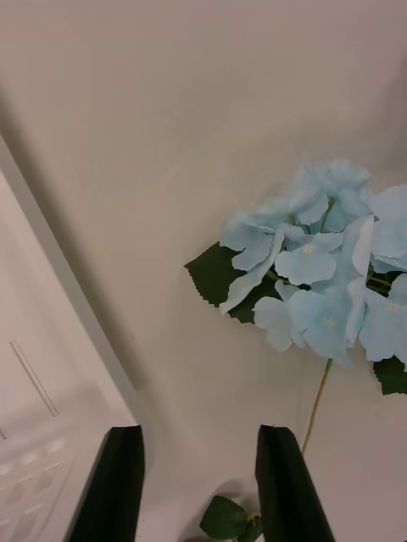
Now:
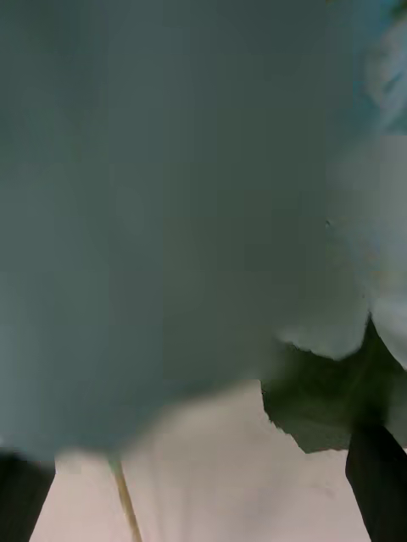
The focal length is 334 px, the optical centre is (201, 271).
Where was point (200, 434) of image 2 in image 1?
[334, 376]
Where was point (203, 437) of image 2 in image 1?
[335, 378]
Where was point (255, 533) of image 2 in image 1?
[343, 430]
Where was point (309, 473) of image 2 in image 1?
[375, 406]
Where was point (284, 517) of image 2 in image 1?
[358, 425]
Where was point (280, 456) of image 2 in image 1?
[364, 395]
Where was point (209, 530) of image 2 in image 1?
[324, 423]
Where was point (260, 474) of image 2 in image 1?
[354, 401]
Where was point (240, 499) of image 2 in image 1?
[342, 411]
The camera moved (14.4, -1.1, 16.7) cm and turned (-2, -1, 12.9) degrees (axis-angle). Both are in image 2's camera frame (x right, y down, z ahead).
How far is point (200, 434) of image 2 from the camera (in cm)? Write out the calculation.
Match in image 1: (334, 376)
Lens distortion: small
With the camera's turn undone = (334, 376) rotated by (2, 1, -12.9) degrees = (358, 331)
Disparity in x = 358 - 200 = 158 px
Pixels from centre = 358 - 201 = 157 px
Depth = (focal length * move right - pixels from centre * move ahead) / disparity = (334 * 14.4 - 157 * 16.7) / 158 = (4809.6 - 2621.9) / 158 = 2187.7 / 158 = 13.8 cm
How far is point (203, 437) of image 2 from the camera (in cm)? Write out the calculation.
Match in image 1: (335, 378)
Lens distortion: small
With the camera's turn undone = (335, 378) rotated by (2, 1, -12.9) degrees = (360, 333)
Disparity in x = 360 - 203 = 157 px
Pixels from centre = 360 - 201 = 159 px
Depth = (focal length * move right - pixels from centre * move ahead) / disparity = (334 * 14.4 - 159 * 16.7) / 157 = (4809.6 - 2655.3) / 157 = 2154.3 / 157 = 13.7 cm
